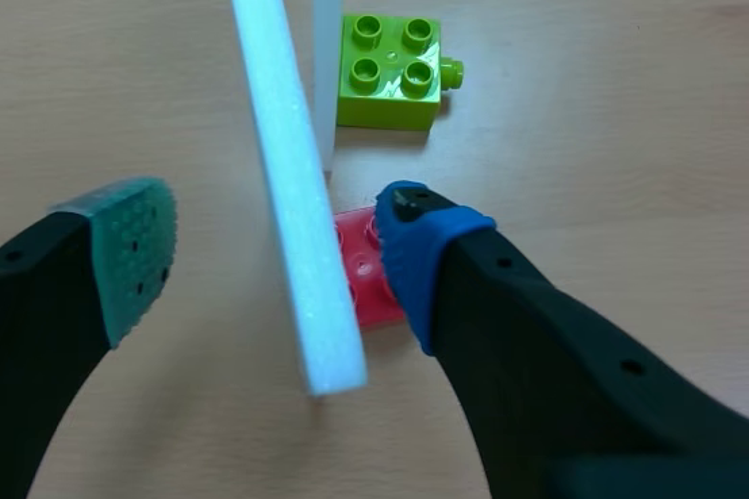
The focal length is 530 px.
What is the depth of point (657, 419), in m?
0.063
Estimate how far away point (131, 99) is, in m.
0.198
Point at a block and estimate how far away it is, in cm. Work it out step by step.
Position in the image: (395, 70)
Endpoints: (397, 129), (404, 18)
Size in pixels = √((404 − 397)² + (129 − 18)²) = 111 px
Real size ≈ 3.7 cm
Distance from the camera = focal length × real size ÷ size in pixels = 530 × 3.7 ÷ 111 = 17.7 cm
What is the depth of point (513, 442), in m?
0.092
